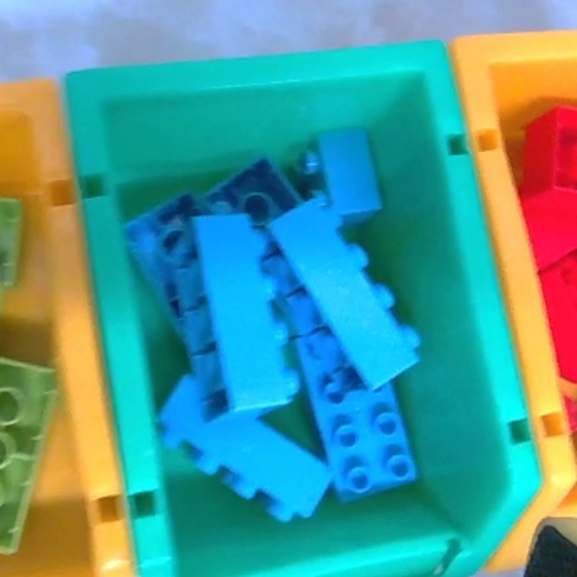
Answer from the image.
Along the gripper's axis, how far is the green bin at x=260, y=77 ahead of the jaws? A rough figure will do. 14 cm.
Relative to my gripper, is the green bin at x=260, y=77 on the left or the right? Right.
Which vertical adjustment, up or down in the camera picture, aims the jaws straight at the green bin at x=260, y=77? Up.
